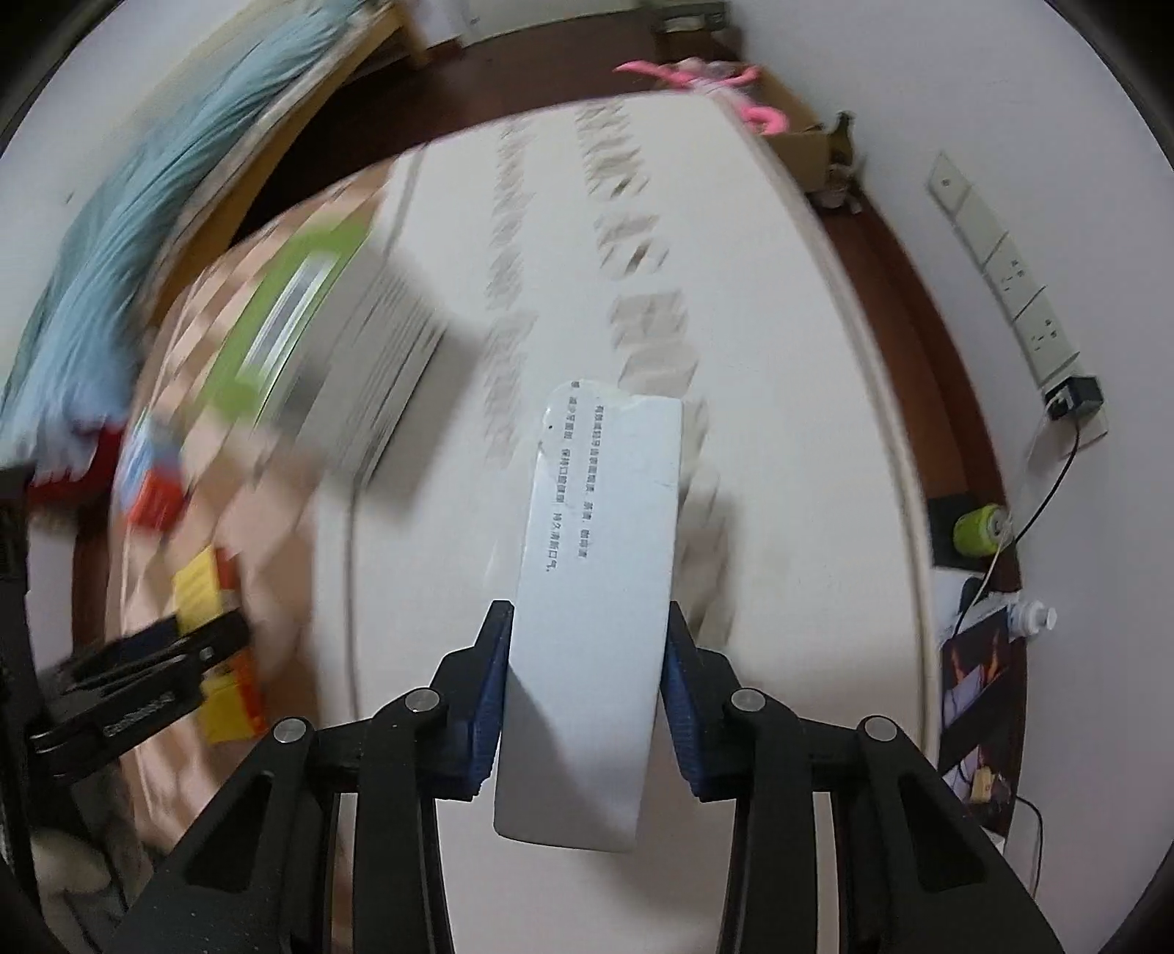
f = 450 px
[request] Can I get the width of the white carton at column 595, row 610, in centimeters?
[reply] roughly 3.1 cm
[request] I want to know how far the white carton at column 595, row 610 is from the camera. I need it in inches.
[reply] About 3.5 in from the camera.
